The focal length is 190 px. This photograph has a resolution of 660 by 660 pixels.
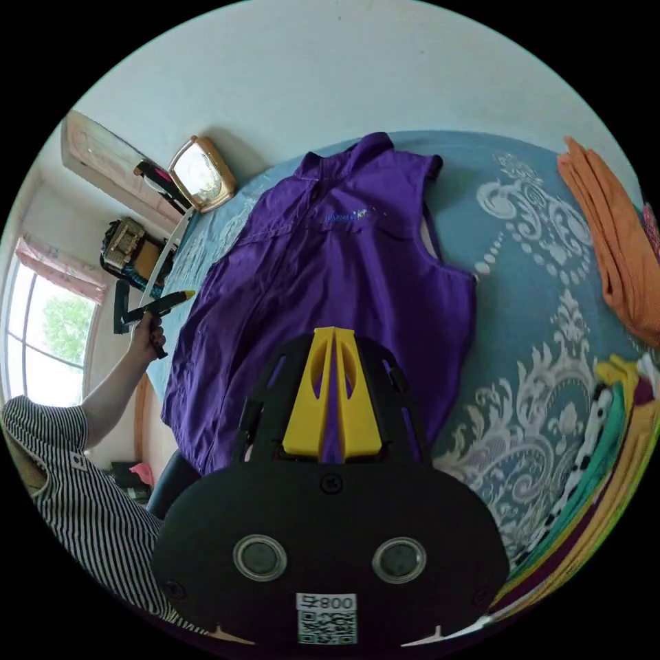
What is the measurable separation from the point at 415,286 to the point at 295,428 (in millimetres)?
241

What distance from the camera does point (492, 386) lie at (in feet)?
0.57

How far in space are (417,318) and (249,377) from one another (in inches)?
11.38

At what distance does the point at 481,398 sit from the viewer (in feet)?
0.58

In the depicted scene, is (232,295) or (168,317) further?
(168,317)

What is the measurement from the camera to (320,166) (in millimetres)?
375

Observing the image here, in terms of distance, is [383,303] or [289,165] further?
[289,165]

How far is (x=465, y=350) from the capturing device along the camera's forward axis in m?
0.19

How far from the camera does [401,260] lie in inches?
10.51

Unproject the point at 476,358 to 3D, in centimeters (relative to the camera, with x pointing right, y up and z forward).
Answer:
(17.4, -3.0, 19.2)

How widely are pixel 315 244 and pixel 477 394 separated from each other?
0.36 metres

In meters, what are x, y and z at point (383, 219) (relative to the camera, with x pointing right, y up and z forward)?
(0.087, 0.194, 0.289)

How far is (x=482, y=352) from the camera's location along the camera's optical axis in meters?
0.19

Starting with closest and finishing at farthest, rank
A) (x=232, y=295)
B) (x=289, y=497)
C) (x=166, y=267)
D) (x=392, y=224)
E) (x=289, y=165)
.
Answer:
1. (x=289, y=497)
2. (x=392, y=224)
3. (x=232, y=295)
4. (x=289, y=165)
5. (x=166, y=267)

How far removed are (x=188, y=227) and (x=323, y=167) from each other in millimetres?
1030

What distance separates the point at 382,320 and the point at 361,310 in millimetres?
36

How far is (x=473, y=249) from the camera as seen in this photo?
0.735 feet

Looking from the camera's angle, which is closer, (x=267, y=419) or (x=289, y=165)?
(x=267, y=419)

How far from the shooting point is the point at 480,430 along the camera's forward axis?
0.552 ft

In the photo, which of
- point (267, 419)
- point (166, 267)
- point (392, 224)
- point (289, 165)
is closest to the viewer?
point (267, 419)

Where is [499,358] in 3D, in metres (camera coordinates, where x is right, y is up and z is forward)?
(0.201, -0.030, 0.179)

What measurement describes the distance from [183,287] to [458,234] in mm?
936

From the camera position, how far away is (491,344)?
0.615ft
